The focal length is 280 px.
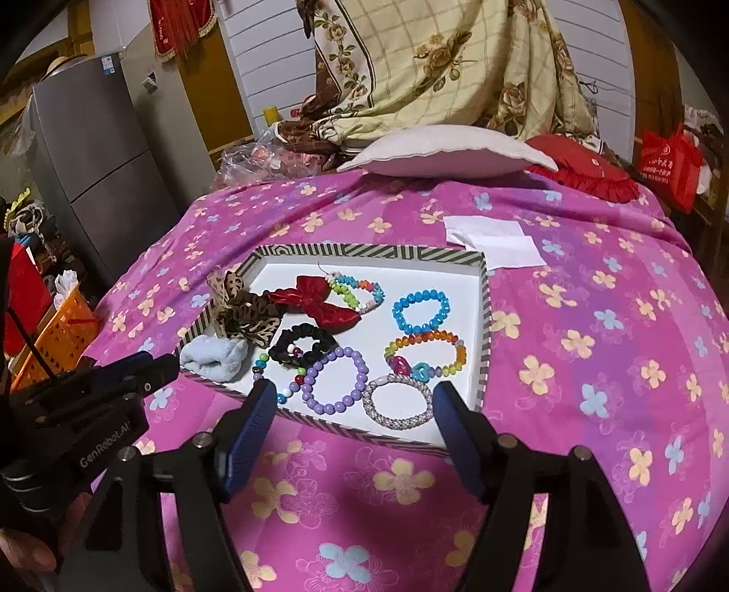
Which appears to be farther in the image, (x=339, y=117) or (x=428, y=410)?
(x=339, y=117)

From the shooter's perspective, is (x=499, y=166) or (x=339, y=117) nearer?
(x=499, y=166)

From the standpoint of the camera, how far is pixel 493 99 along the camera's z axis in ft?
2.059

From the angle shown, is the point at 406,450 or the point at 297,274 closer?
the point at 406,450

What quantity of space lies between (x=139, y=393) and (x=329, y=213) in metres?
0.448

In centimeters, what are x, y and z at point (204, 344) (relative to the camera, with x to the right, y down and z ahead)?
(-16.4, 3.7, 27.9)

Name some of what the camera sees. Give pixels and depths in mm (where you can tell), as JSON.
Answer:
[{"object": "bracelets", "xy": [422, 310]}, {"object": "striped tray", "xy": [484, 319], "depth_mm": 247}]

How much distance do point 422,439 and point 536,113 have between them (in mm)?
1014

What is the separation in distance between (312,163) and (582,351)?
34.83 inches

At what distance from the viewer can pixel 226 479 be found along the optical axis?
2.49 inches

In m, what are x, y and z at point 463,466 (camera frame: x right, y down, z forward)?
(0.037, 0.051, 0.077)

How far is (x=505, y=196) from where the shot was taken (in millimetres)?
420

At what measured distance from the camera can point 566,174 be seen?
45.0 centimetres

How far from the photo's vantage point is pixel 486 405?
211 millimetres

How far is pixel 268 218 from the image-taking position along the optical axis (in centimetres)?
58.7

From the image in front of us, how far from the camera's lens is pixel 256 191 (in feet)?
2.530

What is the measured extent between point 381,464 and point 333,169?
91.2 cm

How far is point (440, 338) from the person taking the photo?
10.63 inches
